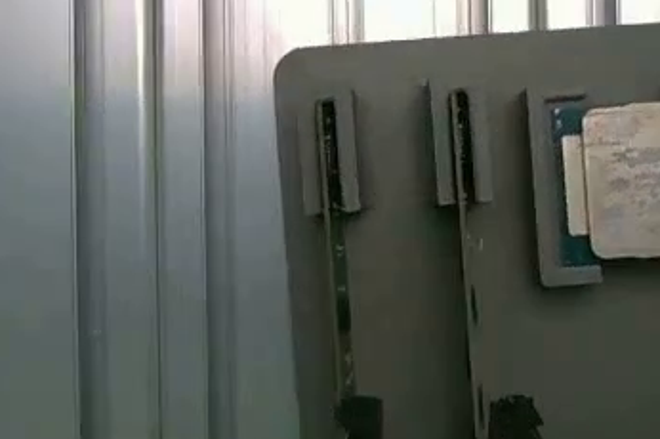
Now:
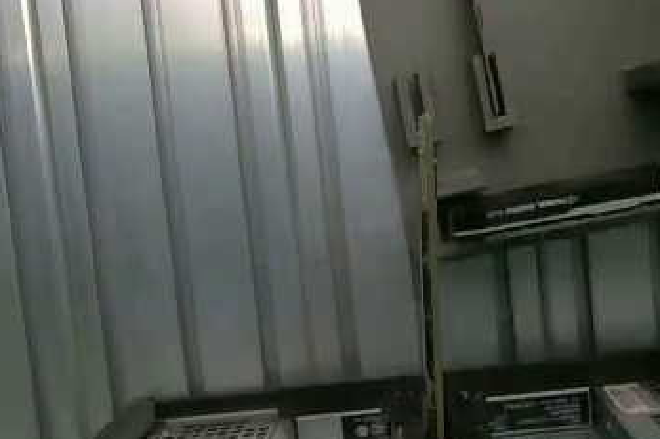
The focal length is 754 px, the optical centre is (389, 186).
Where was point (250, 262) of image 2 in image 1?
out of view
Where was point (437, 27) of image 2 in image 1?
[412, 400]
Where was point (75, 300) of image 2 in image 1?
out of view
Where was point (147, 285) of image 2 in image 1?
out of view
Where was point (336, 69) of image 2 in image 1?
out of view
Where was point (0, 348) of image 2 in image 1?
out of view
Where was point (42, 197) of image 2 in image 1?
out of view
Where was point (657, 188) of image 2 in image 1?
out of view
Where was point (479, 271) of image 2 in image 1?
out of view
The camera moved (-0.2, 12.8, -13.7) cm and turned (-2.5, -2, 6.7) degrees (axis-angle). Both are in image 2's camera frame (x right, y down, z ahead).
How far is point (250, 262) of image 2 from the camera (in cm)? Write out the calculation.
In image 1: out of view, so can't triangulate
Depth ≈ 37.2 cm
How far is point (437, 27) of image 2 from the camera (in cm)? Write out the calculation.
In image 1: (412, 400)
Lens distortion: small
Corrected for the turn = (412, 400) rotated by (2.5, 2, -6.7) degrees = (461, 360)
Parallax in y = 360 - 27 = 333 px
Pixels from centre = 360 - 186 = 174 px
Depth = (focal length · move down - pixels from centre · move ahead) / parallax = (754 · 12.8 - 174 · (-13.7)) / 333 = (9651.2 - (-2383.8)) / 333 = 12035 / 333 = 36.1 cm
